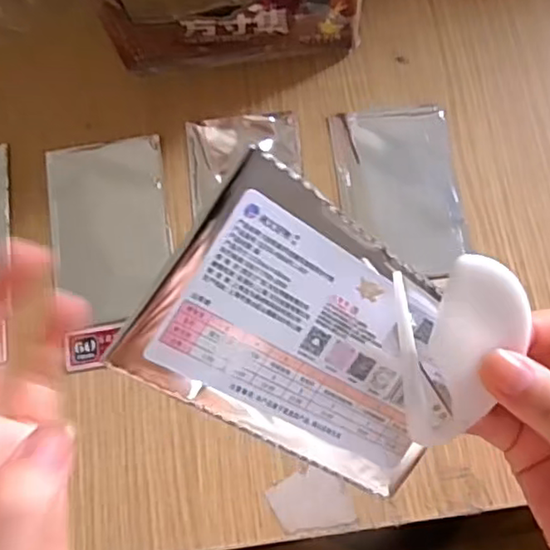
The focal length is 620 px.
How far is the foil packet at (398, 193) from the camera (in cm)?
39.9
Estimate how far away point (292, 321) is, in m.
0.195
